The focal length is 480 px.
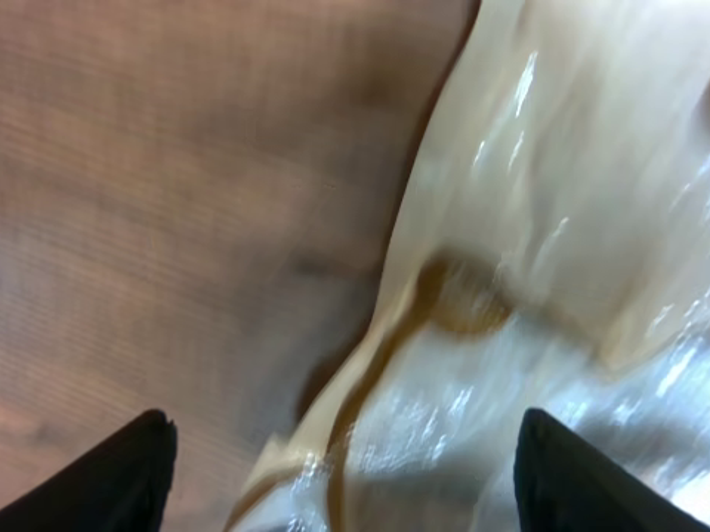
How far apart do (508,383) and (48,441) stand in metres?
0.160

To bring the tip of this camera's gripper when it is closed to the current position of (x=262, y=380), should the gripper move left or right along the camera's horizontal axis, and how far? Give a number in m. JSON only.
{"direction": "left", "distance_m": 0.023}

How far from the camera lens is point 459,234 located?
122mm

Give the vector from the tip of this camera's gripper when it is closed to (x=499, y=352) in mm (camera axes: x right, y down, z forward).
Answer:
(42, -12, 31)

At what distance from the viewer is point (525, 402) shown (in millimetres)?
127

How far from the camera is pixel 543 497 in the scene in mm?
74

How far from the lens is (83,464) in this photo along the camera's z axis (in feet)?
0.223

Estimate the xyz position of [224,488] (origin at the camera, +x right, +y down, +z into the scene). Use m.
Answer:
(-0.043, 0.073, 0.155)

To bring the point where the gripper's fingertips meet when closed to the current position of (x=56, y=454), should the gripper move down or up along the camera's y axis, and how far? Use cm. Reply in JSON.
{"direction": "down", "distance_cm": 3.4}

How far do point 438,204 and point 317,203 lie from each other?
32 mm

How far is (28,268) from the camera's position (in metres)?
0.153

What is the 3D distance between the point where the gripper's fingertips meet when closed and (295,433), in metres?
0.054

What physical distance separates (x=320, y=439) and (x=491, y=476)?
1.95 inches

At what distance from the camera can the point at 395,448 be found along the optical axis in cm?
13.8

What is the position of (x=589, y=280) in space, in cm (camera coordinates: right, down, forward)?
(5.6, 0.3, 11.7)

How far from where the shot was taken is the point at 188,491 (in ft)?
0.521

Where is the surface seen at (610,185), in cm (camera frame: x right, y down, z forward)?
(5.9, -1.9, 11.2)

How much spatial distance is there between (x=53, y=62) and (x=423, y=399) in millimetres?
143

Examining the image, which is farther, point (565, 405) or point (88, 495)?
point (565, 405)

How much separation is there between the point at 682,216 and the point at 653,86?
3.0cm

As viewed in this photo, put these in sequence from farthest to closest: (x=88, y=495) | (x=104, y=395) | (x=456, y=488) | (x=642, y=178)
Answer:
(x=104, y=395) > (x=456, y=488) > (x=642, y=178) > (x=88, y=495)

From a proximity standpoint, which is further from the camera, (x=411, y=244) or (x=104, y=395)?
(x=104, y=395)

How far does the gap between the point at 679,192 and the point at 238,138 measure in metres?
0.107

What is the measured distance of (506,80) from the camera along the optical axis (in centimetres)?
11.2

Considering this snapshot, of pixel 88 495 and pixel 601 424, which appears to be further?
pixel 601 424

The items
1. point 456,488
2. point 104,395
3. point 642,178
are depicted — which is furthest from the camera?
point 104,395

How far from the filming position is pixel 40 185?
0.145 m
